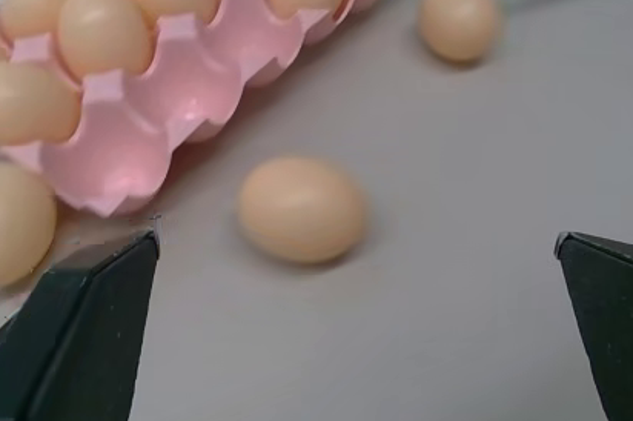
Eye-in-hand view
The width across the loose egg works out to 1.9 inches.
